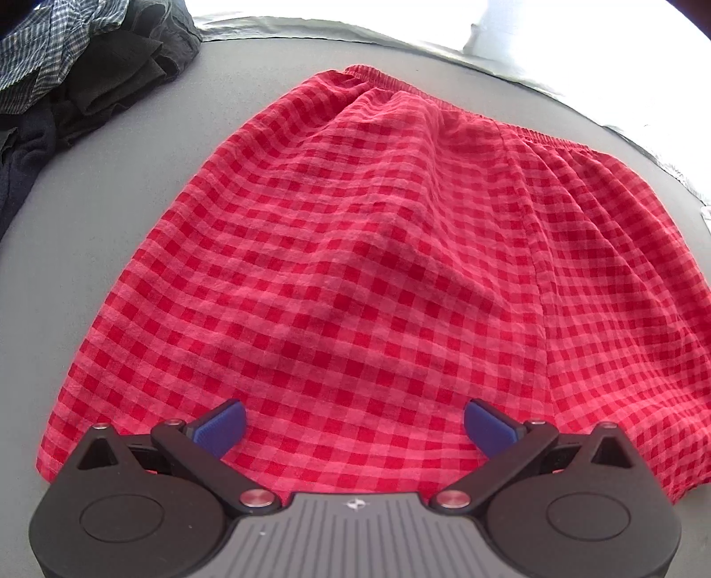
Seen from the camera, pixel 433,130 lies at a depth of 20.6 cm.
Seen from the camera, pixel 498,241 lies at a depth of 19.6 cm.
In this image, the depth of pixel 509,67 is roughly 31.9 cm.
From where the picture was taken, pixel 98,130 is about 21.5 cm away.
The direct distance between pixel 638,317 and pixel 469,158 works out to 18.3 cm.
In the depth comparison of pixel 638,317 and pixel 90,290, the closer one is pixel 90,290.
